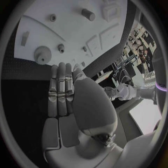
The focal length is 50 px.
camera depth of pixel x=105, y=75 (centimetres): 132
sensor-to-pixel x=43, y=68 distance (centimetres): 16
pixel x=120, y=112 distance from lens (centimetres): 172
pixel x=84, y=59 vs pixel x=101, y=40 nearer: pixel x=101, y=40
